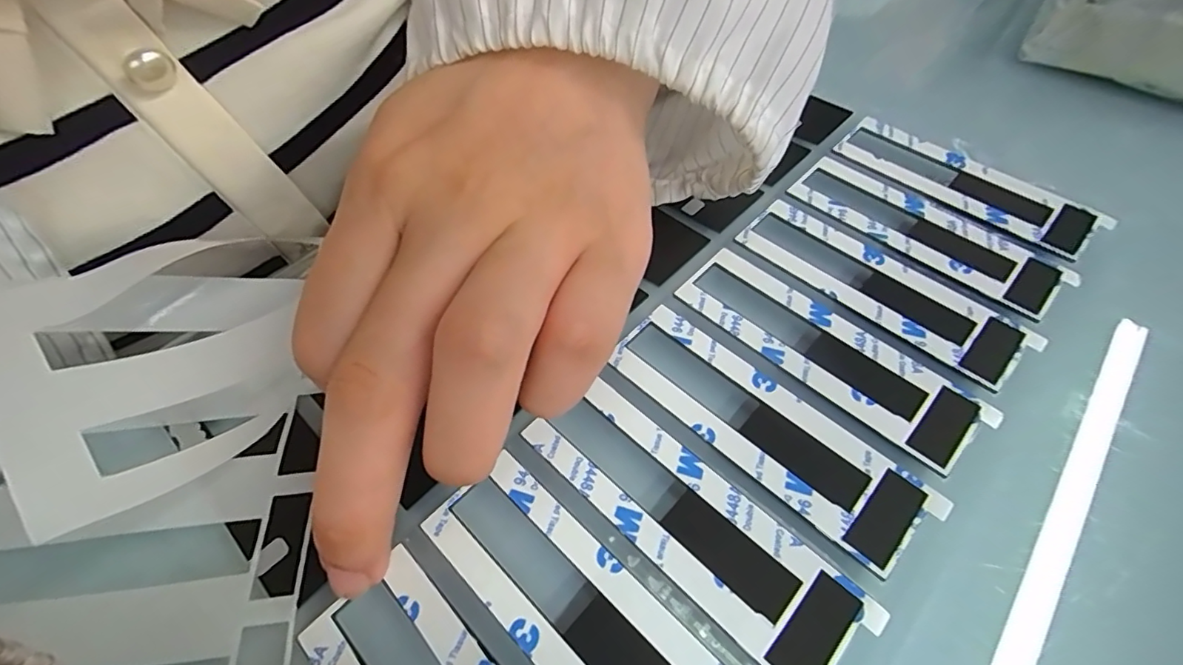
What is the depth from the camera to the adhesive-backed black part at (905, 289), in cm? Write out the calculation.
Edges: (754, 222), (1015, 363)
Physical size across the line of sight ≈ 9.4 cm
Apparent size = √((1015 − 754)² + (363 − 222)²) = 297 px
Focal length ≈ 520 px
Depth = focal length × physical size / apparent size = 520 × 9.4 / 297 = 16.5 cm
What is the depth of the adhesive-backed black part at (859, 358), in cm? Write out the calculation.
Edges: (700, 271), (967, 441)
Physical size across the line of sight ≈ 9.2 cm
Apparent size = √((967 − 700)² + (441 − 271)²) = 317 px
Depth = focal length × physical size / apparent size = 520 × 9.2 / 317 = 15.1 cm
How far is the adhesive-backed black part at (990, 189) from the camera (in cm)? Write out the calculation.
Edges: (845, 136), (1090, 238)
Physical size across the line of sight ≈ 9.6 cm
Apparent size = √((1090 − 845)² + (238 − 136)²) = 265 px
Depth = focal length × physical size / apparent size = 520 × 9.6 / 265 = 18.8 cm
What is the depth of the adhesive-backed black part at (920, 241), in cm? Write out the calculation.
Edges: (812, 171), (1057, 292)
Physical size across the line of sight ≈ 9.3 cm
Apparent size = √((1057 − 812)² + (292 − 171)²) = 273 px
Depth = focal length × physical size / apparent size = 520 × 9.3 / 273 = 17.7 cm
